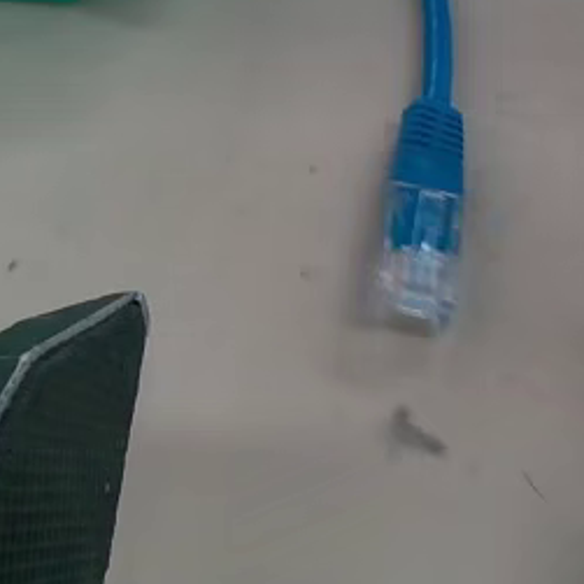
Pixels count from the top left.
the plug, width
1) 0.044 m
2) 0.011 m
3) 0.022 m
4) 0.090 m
2) 0.011 m
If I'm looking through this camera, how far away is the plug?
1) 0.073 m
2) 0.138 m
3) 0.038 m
2) 0.138 m
